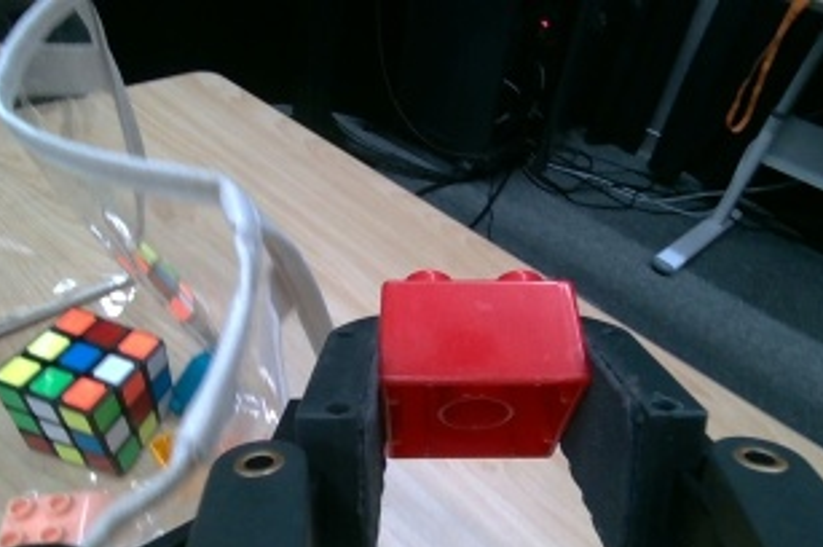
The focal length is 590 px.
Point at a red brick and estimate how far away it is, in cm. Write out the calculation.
Position in the image: (478, 366)
Edges: (382, 366), (588, 366)
Span in the image = 588 - 382 = 206 px
Physical span ≈ 3.1 cm
Distance from the camera = focal length * physical span / span in the image = 590 * 3.1 / 206 = 8.9 cm
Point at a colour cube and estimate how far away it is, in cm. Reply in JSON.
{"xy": [84, 387], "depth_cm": 27.8}
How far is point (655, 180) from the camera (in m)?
2.06
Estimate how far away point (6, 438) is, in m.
0.32
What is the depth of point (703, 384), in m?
0.43
